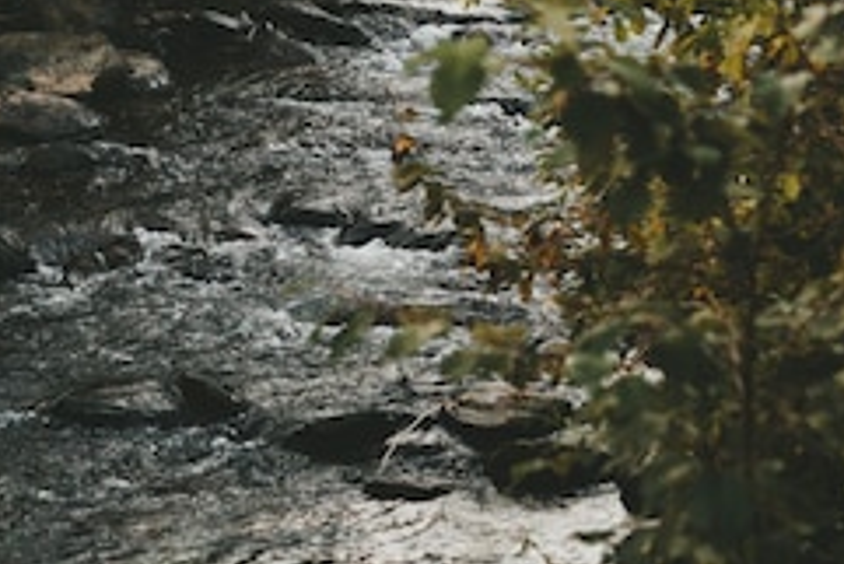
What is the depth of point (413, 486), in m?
7.488
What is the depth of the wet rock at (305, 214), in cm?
1046.9
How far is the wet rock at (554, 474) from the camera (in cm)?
746.5
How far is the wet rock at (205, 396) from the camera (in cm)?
825.0
